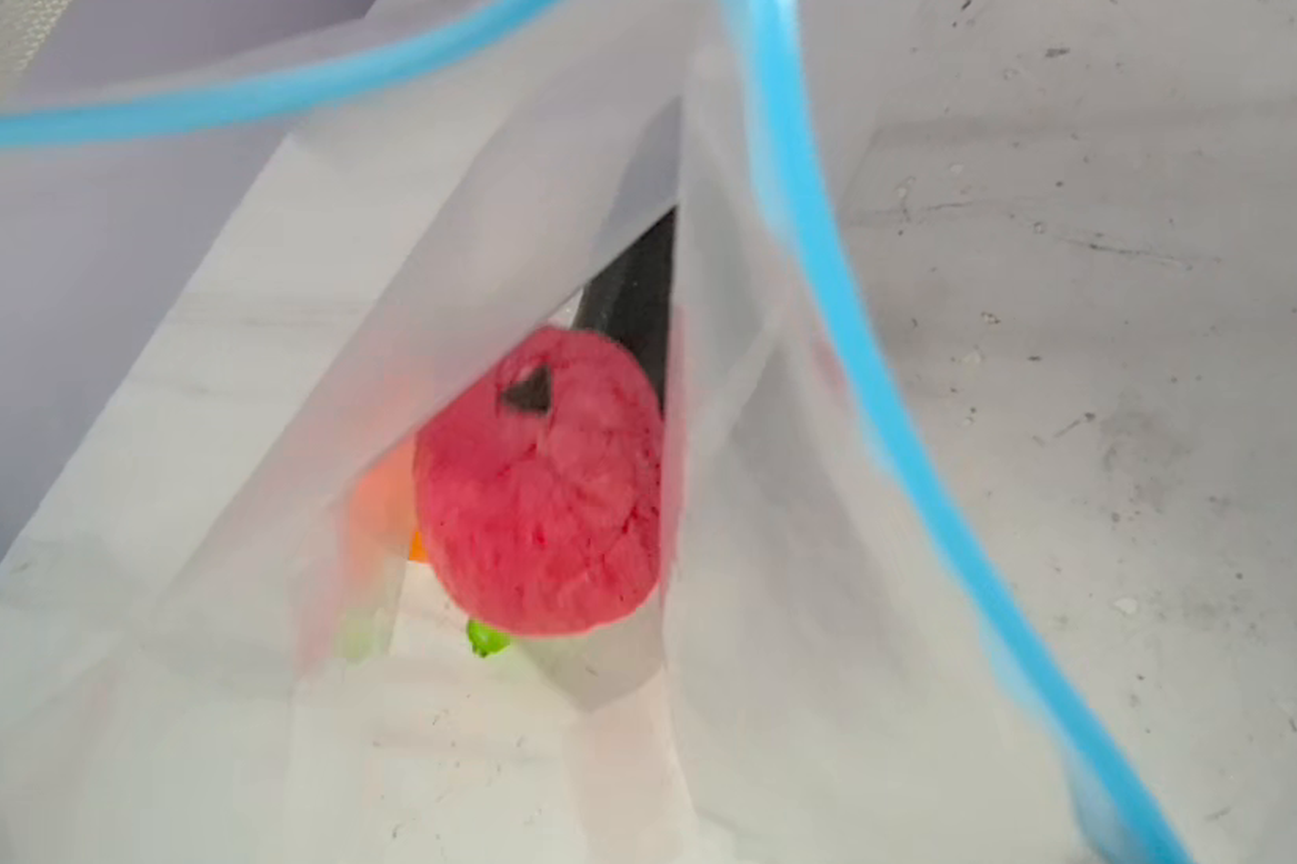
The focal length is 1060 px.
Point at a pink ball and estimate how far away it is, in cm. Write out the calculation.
Location: (535, 455)
Edge pixels: (414, 483), (660, 483)
Apparent size = 660 - 414 = 246 px
Real size: about 6.0 cm
Depth = focal length * real size / apparent size = 1060 * 6.0 / 246 = 25.9 cm
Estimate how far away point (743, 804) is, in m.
0.266
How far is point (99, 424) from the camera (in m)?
0.514
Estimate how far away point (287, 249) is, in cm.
47.8
